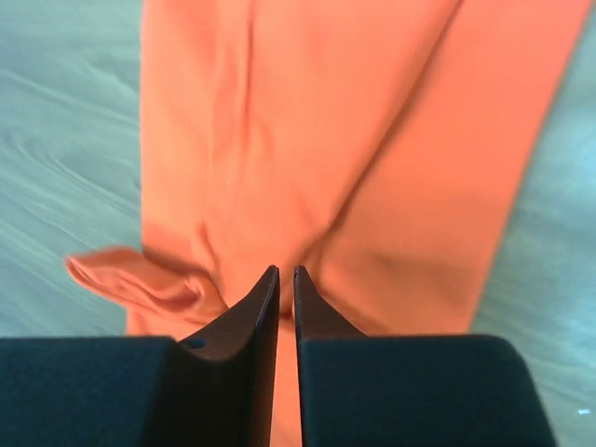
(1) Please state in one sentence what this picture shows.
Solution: The picture shows the dark jaws of a gripper at an orange cloth that lies with some folds on a grey-green surface.
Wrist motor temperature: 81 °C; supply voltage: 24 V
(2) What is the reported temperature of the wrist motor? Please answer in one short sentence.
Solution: The wrist motor temperature is 81 °C.
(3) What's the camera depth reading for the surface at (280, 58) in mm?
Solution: About 174 mm
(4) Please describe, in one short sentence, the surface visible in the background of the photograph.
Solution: The surface is a smooth, grey-green tabletop or similar flat surface with faint streaks.
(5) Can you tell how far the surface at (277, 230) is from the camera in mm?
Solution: About 198 mm
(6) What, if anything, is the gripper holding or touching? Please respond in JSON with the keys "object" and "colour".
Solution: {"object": "cloth", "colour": "orange"}
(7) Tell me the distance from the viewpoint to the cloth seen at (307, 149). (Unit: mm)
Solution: About 178 mm
